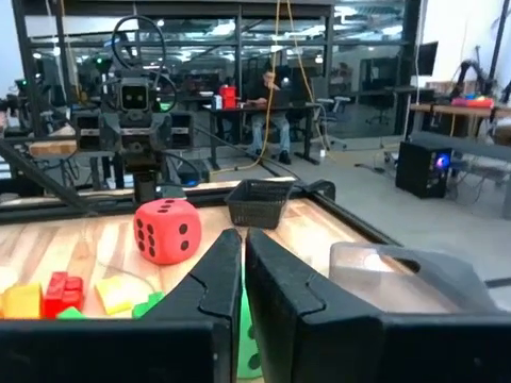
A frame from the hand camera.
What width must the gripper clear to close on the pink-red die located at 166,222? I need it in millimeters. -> 100 millimeters
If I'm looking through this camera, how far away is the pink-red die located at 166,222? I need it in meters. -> Approximately 0.501 meters.
